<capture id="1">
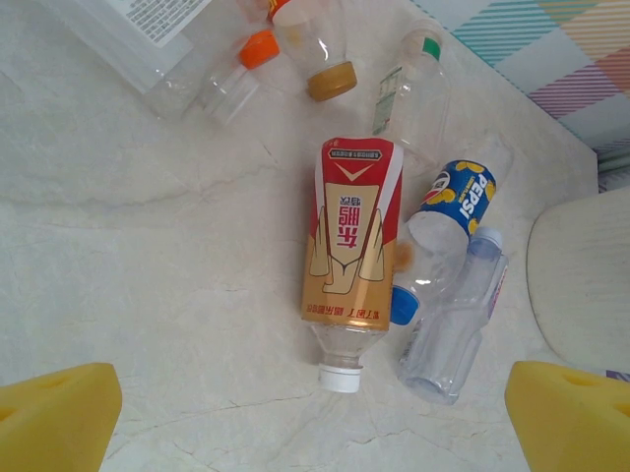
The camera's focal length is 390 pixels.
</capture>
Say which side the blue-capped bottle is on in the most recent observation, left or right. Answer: right
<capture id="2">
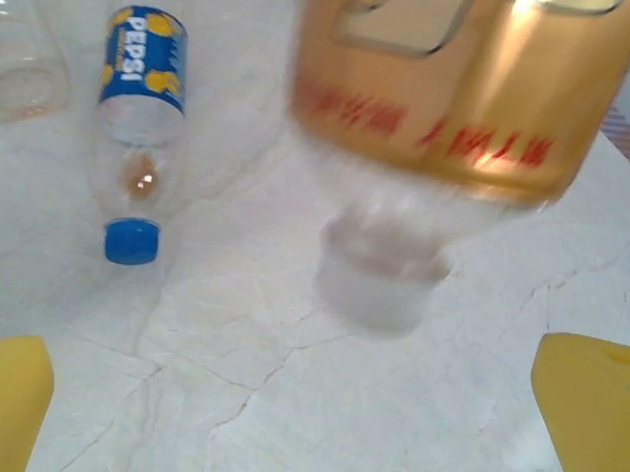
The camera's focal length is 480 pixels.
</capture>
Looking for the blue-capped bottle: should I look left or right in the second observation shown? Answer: left
